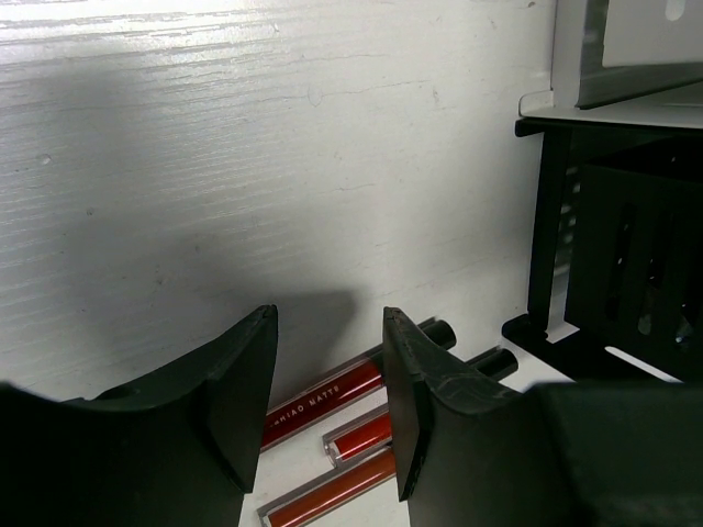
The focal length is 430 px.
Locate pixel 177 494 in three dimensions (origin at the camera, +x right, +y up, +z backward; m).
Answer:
(-0.027, -0.037, -0.070)

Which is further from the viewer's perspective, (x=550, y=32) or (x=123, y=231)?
(x=550, y=32)

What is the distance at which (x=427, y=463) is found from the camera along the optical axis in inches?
2.91

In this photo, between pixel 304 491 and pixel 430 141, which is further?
pixel 304 491

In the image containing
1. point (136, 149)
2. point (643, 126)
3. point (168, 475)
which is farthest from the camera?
point (643, 126)

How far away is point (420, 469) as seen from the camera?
82mm

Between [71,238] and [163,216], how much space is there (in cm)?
2.4

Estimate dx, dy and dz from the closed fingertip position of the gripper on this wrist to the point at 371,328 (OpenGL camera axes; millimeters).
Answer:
(17, -8, -28)

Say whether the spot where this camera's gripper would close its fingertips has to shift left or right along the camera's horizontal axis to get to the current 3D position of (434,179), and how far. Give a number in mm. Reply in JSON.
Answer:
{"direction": "right", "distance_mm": 40}

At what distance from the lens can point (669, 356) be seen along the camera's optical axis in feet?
0.516

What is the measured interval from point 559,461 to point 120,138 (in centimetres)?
11.9

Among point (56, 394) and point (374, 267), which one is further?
point (374, 267)

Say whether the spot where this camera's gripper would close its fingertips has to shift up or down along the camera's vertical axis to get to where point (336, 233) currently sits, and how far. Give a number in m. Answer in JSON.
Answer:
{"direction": "up", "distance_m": 0.029}

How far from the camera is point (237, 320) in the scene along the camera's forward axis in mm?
147

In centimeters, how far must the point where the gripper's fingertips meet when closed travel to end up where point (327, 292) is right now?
1.3

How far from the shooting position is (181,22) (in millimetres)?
109

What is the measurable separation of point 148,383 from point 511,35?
0.545 ft

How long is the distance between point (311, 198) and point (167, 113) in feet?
0.164

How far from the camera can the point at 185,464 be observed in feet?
0.233

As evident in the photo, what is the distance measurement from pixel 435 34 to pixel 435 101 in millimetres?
21

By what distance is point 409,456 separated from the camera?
93 millimetres

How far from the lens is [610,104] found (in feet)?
0.561

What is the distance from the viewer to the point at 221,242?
0.135 meters

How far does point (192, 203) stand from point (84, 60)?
0.043 metres

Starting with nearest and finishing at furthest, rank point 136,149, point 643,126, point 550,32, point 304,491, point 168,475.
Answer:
point 168,475 < point 136,149 < point 643,126 < point 550,32 < point 304,491

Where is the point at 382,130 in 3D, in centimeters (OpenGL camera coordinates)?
(1.4, 4.7, -14.7)

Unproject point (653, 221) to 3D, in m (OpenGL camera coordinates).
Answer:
(0.108, 0.016, -0.148)
